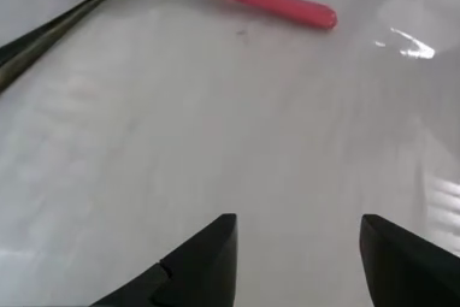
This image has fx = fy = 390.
Q1. Seen from the reverse side of a transparent slide of this photo, which side of the red-handled fork at column 272, row 3 is the dark grey fork at column 43, row 46 on: left or right?
Options: left | right
A1. right

Q2. If the dark grey fork at column 43, row 46 started tipping sideways toward the red-handled fork at column 272, row 3, which side of the dark grey fork at column 43, row 46, right or left as the camera sees it, would need a brace?
Options: right | left
A2. right

